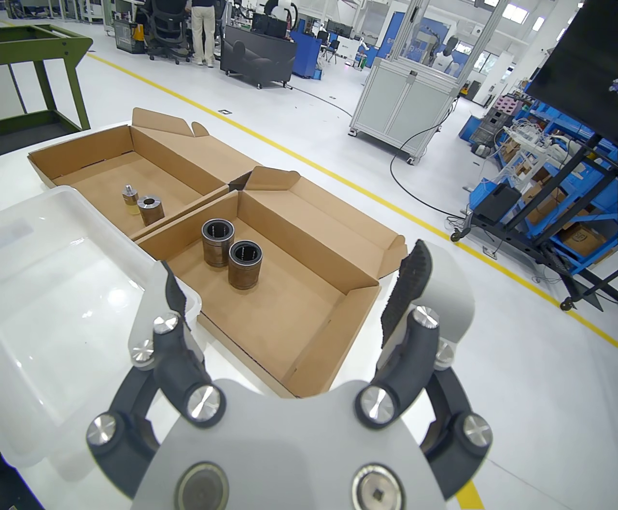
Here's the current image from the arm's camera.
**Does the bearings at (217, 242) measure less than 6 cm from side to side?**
yes

